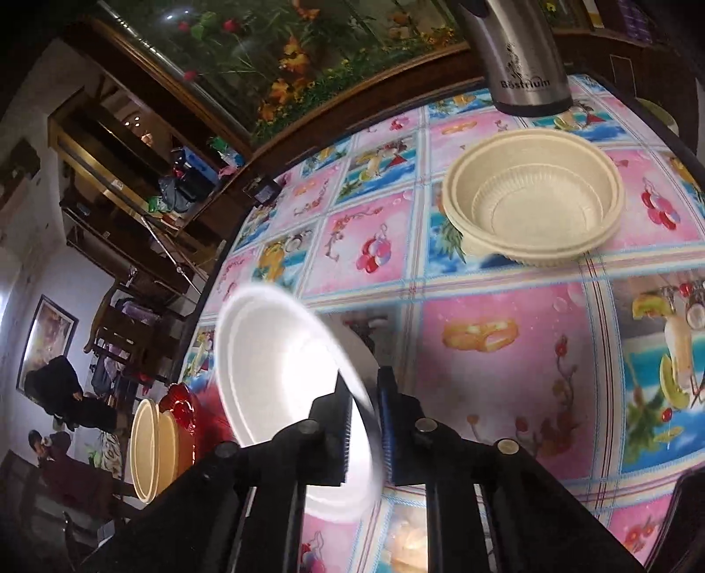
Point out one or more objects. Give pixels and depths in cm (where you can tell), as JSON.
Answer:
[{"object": "steel thermos", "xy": [521, 61]}, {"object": "white foam plate", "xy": [281, 366], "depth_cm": 19.9}]

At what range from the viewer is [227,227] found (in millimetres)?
1585

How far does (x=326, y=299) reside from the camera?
27.6 centimetres

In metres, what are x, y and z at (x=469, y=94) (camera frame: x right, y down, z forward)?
(0.189, -0.360, 0.335)

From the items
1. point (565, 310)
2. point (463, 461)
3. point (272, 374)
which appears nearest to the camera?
point (463, 461)

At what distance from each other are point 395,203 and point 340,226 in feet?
0.249

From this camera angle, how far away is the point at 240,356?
194 mm

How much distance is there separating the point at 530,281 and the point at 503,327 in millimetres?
41

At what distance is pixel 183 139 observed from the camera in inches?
44.10

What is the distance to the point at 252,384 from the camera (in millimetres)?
198

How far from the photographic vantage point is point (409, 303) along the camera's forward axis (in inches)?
8.52

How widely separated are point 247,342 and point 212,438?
192mm

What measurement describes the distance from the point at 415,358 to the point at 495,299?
71 mm

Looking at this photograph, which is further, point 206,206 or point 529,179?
point 206,206

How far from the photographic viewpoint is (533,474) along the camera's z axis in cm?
5.2

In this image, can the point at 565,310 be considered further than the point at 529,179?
No

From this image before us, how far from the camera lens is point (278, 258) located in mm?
382

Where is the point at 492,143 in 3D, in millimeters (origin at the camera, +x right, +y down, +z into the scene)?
(118, -142, 188)
